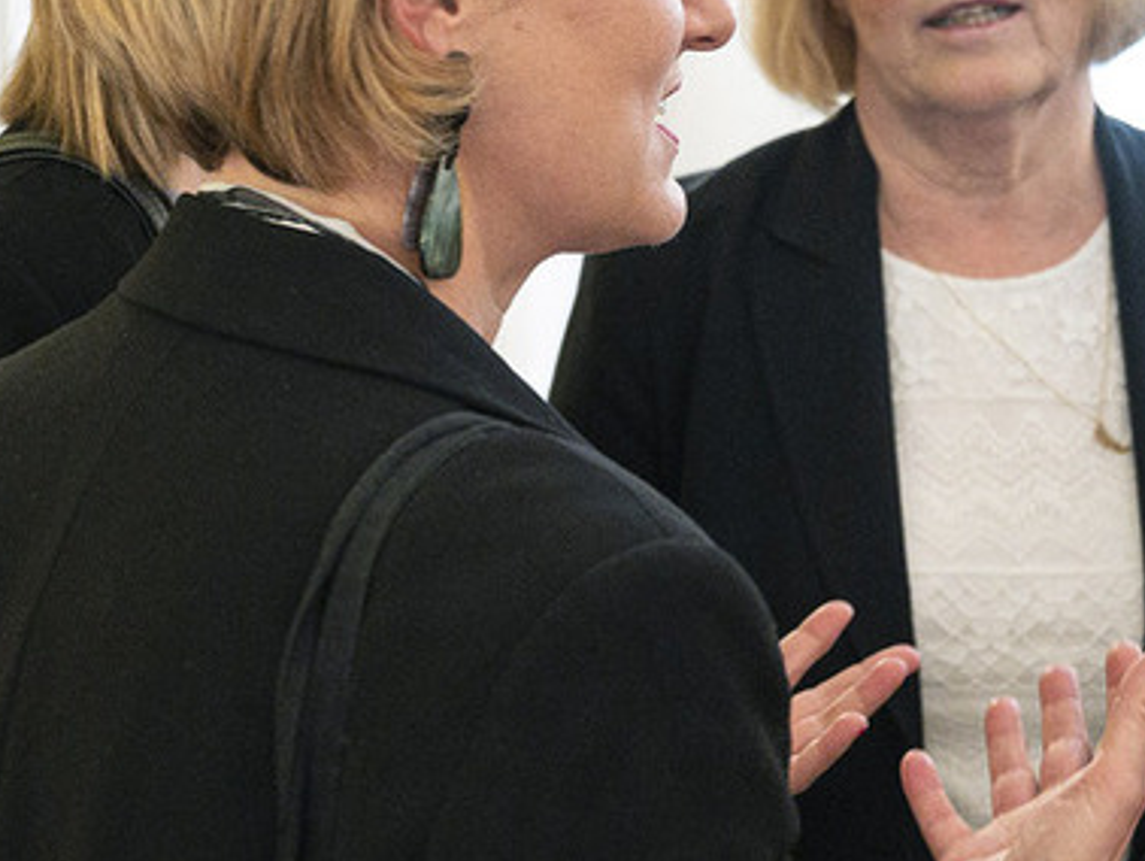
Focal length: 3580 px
- depth reading for the necklace at pixel <1040, 374>: 1.7 metres
